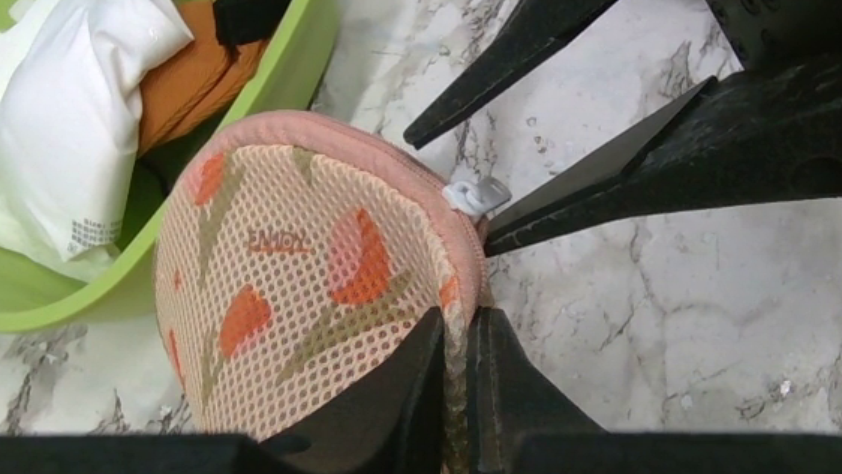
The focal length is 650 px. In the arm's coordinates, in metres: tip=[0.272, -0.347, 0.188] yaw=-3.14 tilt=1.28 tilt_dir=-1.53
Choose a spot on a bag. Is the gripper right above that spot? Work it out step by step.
Bag: pixel (316, 246)
Spot straight below the gripper: (461, 321)
Error right in the image ≈ -0.041 m
Error up in the image ≈ 0.025 m
Image right, in the arm's axes = (cos(yaw), sin(yaw)) = (cos(-3.14), sin(-3.14)) = (-1.000, -0.002)
Image up, in the arm's axes = (-sin(yaw), cos(yaw)) = (0.002, -1.000)
Move = error right · image right + error up · image up = -0.041 · (-1.000, -0.002) + 0.025 · (0.002, -1.000) = (0.041, -0.025) m
New position = tip + move = (0.272, -0.347) + (0.041, -0.025) = (0.313, -0.372) m
Length of the move = √(0.041² + (-0.025)²) = 0.048 m
Lined up (within 0.02 m)? 0.048 ≥ 0.02, so no
